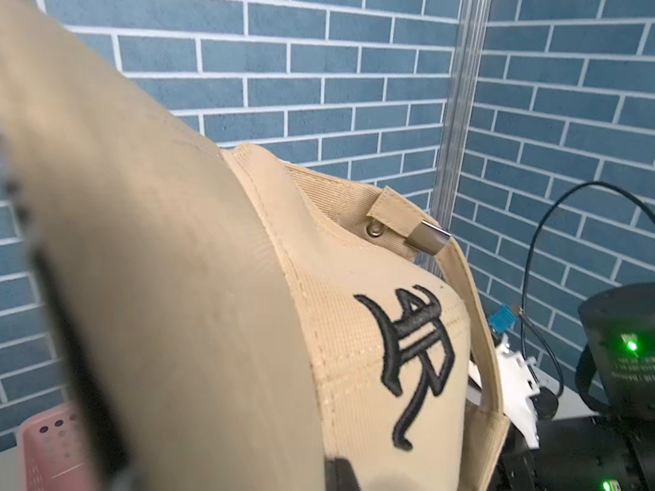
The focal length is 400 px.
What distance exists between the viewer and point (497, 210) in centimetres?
72.5

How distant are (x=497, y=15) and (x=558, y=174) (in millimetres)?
262

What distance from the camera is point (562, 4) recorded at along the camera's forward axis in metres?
0.576

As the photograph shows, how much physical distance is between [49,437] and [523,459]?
0.492 m

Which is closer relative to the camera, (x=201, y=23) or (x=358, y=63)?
(x=201, y=23)

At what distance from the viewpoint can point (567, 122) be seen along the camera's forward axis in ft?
1.982

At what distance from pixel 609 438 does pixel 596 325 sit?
2.75 inches

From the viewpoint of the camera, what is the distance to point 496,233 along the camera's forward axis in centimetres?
73.7

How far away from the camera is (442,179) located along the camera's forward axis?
778 millimetres

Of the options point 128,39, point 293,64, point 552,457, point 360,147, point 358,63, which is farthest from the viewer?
point 360,147

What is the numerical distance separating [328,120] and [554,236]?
0.402m

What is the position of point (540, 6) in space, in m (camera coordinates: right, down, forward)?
(0.316, -0.334, 0.600)

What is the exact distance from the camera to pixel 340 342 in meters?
0.100

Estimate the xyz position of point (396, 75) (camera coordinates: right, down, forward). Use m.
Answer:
(0.110, -0.257, 0.648)

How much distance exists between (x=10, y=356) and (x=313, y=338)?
547 millimetres

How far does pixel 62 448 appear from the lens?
1.535 feet

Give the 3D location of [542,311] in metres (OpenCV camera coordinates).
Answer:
(0.368, 0.107, 0.698)

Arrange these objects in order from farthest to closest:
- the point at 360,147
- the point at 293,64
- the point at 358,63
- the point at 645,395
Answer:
1. the point at 360,147
2. the point at 358,63
3. the point at 293,64
4. the point at 645,395

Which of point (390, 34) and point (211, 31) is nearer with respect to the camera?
point (211, 31)

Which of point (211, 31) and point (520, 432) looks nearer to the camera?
point (520, 432)

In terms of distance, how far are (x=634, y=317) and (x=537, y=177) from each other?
496 millimetres

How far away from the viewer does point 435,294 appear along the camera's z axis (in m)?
0.135

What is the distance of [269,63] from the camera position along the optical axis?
0.525 meters
